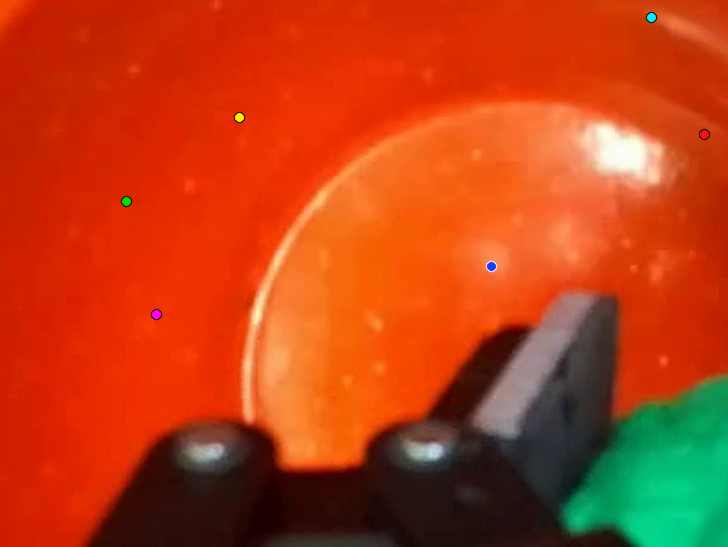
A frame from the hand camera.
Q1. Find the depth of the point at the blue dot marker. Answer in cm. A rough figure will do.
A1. ~20 cm

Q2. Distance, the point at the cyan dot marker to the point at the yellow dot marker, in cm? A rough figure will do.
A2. ~6 cm

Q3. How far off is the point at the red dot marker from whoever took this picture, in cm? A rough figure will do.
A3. ~19 cm

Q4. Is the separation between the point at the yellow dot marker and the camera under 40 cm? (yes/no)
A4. yes

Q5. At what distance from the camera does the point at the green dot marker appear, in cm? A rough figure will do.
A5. ~19 cm

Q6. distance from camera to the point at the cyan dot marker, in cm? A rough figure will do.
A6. ~18 cm

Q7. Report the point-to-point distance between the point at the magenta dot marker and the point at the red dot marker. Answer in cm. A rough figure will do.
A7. ~8 cm

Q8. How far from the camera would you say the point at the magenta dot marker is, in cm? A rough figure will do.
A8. ~20 cm

